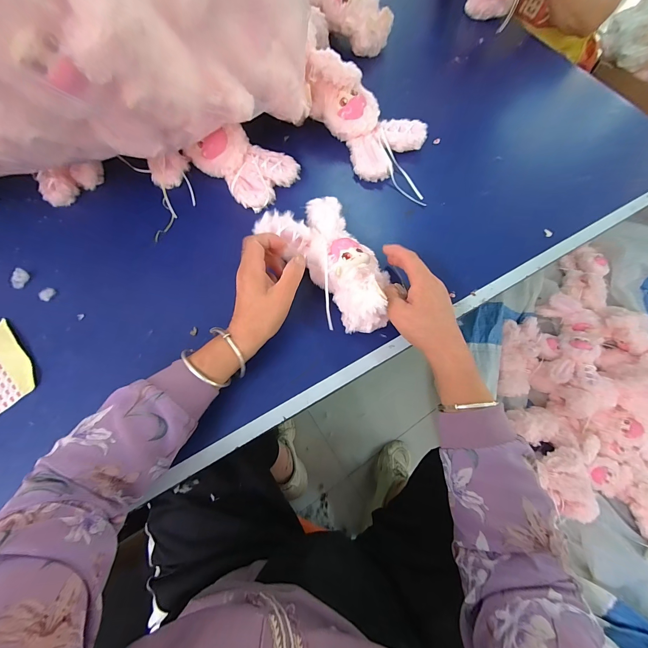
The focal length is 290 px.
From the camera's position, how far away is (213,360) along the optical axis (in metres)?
0.321

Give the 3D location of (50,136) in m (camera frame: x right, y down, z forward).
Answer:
(-0.308, -0.211, 0.326)

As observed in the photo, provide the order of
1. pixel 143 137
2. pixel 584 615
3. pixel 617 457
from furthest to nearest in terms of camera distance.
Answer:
pixel 617 457, pixel 143 137, pixel 584 615

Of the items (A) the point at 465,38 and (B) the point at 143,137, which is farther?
(A) the point at 465,38

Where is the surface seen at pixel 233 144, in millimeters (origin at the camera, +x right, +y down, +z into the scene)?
(-144, -285, 459)

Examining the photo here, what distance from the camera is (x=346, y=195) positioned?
49.2 centimetres

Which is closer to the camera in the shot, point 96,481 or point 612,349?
point 96,481

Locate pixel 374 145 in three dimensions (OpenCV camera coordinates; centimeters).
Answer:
(8.6, -30.0, 48.8)

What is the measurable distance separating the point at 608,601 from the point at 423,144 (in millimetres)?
1077

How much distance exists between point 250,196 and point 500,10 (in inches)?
28.74

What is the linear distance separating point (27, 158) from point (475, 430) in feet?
1.973

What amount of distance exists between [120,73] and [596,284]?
1.293 meters

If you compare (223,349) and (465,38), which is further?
(465,38)

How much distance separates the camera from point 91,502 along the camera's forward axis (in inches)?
10.01

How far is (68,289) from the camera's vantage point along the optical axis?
42.0 centimetres

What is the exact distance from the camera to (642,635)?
0.644 meters

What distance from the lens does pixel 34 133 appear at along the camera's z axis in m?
0.315

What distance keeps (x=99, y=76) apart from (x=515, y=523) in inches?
23.36

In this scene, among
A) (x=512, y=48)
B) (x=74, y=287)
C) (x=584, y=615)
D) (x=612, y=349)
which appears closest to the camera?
(x=584, y=615)

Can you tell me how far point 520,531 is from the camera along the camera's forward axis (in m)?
0.273

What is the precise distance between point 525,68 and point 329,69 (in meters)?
0.530

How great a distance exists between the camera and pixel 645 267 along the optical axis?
97.0 centimetres

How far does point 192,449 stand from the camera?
13.24 inches
